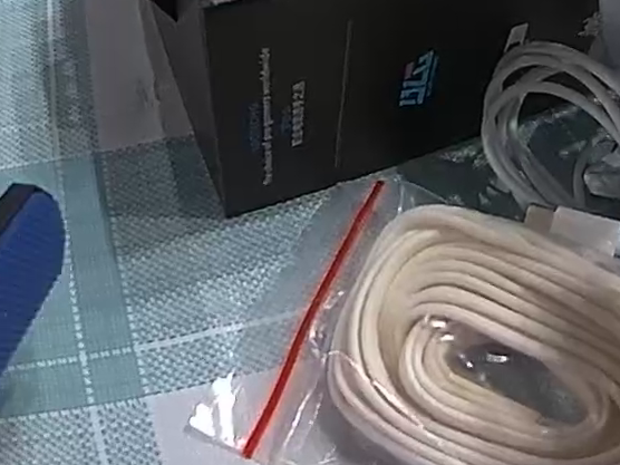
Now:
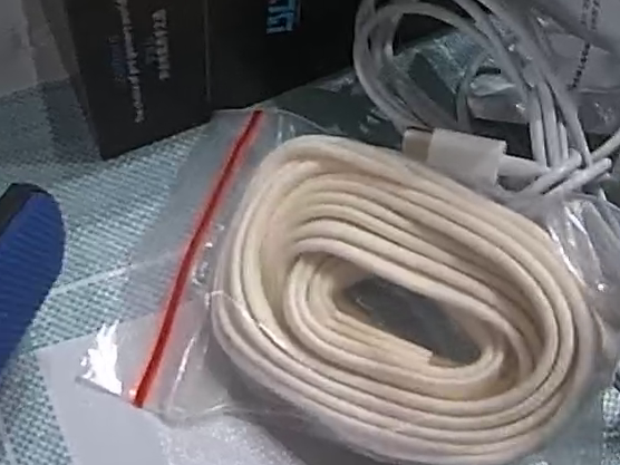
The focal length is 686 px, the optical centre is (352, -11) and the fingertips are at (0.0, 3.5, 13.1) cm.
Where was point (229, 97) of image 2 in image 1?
[356, 165]
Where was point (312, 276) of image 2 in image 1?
[429, 339]
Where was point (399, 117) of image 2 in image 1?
[521, 192]
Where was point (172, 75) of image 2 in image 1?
[304, 142]
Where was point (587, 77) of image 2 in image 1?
out of view
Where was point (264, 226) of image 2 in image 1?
[384, 291]
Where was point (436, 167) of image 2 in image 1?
[555, 239]
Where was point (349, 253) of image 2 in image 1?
[466, 318]
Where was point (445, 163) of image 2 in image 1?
[564, 236]
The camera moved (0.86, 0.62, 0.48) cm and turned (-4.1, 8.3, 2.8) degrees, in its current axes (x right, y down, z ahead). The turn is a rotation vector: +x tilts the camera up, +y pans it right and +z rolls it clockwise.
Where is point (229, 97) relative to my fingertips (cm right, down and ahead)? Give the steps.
Match in image 1: (356, 165)
Lens distortion: small
Corrected for the turn = (356, 165) rotated by (4.1, -8.3, -2.8) degrees = (264, 117)
Shift in x = 264 - 229 = 35 px
Pixels from centre = 264 - 352 = -88 px
Depth = (focal length * move right - pixels from centre * move ahead) / shift = (686 * 0.86 - (-88) * 0.48) / 35 = (589.96 - (-42.24)) / 35 = 632.2 / 35 = 18.1 cm
Right of the camera = (x - centre x) * depth / focal length = (229 - 352) * 18.1 / 686 = -3.2 cm
Down from the camera = (y - centre y) * depth / focal length = (97 - (-11)) * 18.1 / 686 = 2.8 cm
Offset = (right, down, depth) - fingertips = (-3.2, 2.8, 18.1) - (0.0, 3.5, 13.1) = (-3.2, -0.7, 5.0) cm
Between the fingers? no
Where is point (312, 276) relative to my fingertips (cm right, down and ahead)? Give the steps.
Match in image 1: (429, 339)
Lens distortion: too large to triangulate
Depth: about 12.1 cm
Right of the camera: about -0.7 cm
Down from the camera: about 5.4 cm
Offset = (right, down, depth) - fingertips = (-0.7, 5.4, 12.1) - (0.0, 3.5, 13.1) = (-0.7, 1.9, -1.0) cm
Between the fingers? maybe
